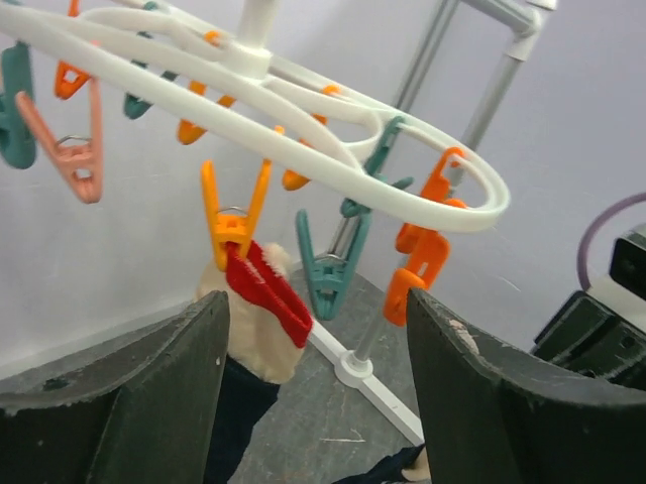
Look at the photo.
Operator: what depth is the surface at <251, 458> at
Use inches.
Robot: 21.1 inches
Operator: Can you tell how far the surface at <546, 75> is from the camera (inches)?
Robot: 28.9 inches
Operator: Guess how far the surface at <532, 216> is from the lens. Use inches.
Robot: 31.0 inches
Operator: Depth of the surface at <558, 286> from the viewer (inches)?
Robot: 30.8 inches
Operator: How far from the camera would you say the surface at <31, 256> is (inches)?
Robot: 19.2 inches
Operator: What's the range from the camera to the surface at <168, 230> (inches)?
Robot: 24.5 inches
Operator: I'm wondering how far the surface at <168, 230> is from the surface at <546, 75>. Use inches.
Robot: 26.2 inches
